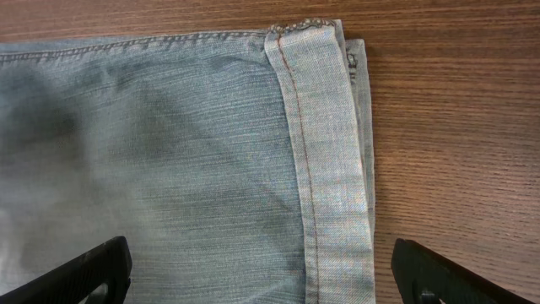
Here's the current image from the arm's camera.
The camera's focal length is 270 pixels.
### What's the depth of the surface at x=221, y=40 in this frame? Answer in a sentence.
The surface at x=221, y=40 sits about 0.164 m away.

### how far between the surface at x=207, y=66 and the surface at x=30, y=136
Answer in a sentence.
The distance is about 0.143 m.

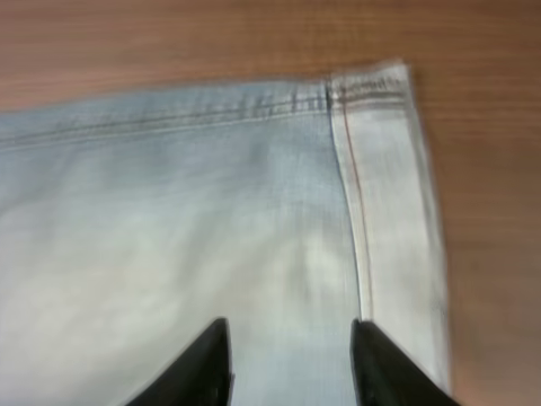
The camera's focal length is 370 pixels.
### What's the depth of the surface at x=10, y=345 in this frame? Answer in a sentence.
The surface at x=10, y=345 sits about 0.210 m away.

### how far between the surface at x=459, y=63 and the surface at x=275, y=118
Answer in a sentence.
The distance is about 0.085 m.

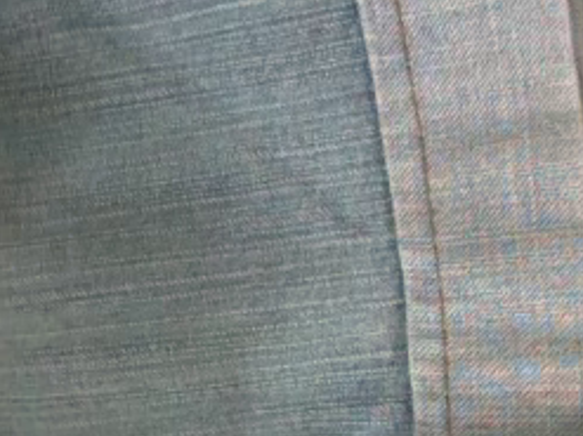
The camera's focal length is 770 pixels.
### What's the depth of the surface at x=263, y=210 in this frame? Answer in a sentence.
The surface at x=263, y=210 sits about 0.153 m away.

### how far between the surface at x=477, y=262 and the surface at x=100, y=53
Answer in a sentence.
The distance is about 0.086 m.

